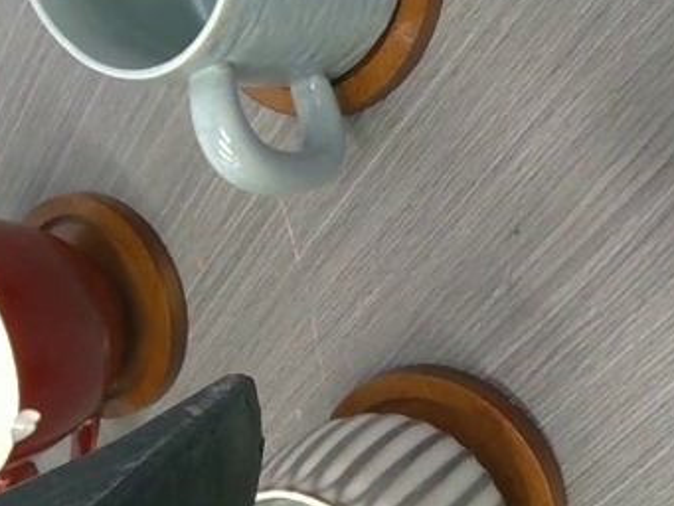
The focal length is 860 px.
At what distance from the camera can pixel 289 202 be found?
36.7cm

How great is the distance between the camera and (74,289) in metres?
0.380

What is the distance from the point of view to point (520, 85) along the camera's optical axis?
0.300 metres

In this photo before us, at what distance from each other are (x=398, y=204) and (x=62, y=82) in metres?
0.188

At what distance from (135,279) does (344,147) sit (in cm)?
14.3

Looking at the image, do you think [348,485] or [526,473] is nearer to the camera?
[348,485]

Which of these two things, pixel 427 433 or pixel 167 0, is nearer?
pixel 427 433

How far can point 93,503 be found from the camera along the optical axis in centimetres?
9.4

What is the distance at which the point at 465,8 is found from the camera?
0.307 m

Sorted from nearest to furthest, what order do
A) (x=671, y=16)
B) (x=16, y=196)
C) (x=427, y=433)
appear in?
(x=671, y=16)
(x=427, y=433)
(x=16, y=196)

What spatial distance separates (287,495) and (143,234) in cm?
17.4

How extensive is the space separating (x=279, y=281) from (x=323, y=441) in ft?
0.322

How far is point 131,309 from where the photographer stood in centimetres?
41.2

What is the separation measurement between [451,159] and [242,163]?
8.7 cm

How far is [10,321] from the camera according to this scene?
1.127 feet

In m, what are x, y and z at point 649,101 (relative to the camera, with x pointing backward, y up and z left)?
(-0.274, 0.051, -0.104)

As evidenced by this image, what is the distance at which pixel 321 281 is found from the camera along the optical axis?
36.4cm

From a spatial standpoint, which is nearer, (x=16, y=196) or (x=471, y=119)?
(x=471, y=119)

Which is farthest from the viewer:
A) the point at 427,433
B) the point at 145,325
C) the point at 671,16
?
the point at 145,325

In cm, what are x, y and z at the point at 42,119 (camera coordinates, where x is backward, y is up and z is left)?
(-44.4, 6.3, 13.8)

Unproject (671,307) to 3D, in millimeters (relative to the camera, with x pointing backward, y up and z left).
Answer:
(-279, -18, -115)

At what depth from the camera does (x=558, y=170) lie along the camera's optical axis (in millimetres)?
296

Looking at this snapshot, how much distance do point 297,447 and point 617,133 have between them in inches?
6.08
